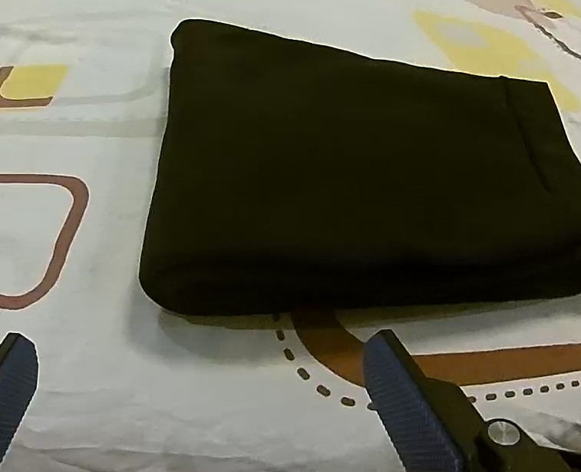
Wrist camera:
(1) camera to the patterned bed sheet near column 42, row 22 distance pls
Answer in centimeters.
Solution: 42cm from the camera.
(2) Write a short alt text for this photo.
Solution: Folded dark cloth on a patterned sheet
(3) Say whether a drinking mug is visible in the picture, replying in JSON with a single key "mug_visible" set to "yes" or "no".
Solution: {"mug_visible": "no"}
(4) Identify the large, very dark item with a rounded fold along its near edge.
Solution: It is a folded piece of dark fabric, possibly a garment.
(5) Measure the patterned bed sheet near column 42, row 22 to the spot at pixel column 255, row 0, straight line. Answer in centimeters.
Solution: Straight line: 25cm.
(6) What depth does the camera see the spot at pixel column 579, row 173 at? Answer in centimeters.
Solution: About 27cm from the camera.
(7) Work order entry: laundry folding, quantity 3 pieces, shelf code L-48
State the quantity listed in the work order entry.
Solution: The quantity listed is 3 pieces.
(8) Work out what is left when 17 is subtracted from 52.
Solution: Subtracting 17 from 52 leaves 35.
